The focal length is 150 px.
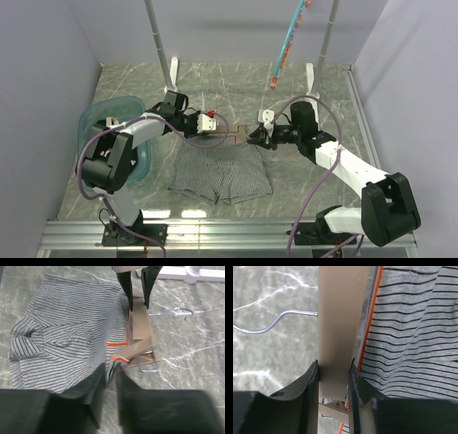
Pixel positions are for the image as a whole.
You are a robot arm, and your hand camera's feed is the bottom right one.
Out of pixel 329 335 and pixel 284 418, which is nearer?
pixel 284 418

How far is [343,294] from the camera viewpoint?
9.4cm

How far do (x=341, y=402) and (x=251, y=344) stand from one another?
7.00 inches

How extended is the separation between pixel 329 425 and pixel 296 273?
0.217m

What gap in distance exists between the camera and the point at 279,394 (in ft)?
0.237

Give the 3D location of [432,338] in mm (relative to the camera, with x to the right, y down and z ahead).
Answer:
(91, -12, 161)

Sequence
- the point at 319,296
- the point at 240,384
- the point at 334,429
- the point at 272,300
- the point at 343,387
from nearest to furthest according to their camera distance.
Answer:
the point at 319,296
the point at 343,387
the point at 334,429
the point at 272,300
the point at 240,384

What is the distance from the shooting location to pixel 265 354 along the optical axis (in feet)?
0.773

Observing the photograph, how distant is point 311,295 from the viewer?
0.681 ft

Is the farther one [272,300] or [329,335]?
[272,300]

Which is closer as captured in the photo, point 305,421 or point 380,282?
point 305,421

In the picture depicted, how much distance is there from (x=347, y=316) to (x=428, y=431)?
0.271ft

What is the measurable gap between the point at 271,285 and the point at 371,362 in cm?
19.3

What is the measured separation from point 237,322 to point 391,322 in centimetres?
25.2

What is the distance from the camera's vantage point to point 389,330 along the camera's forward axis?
0.430ft

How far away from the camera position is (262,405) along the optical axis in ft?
0.133

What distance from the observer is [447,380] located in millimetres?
161

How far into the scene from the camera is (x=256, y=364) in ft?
0.793

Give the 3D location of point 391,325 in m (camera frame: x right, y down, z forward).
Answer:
(0.038, -0.021, 0.130)

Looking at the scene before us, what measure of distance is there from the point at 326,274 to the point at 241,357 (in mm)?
236

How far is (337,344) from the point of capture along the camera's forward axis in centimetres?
11.5

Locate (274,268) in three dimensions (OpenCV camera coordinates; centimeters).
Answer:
(-10.7, -12.2, 22.5)

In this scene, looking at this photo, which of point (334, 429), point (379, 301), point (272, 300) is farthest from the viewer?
point (272, 300)
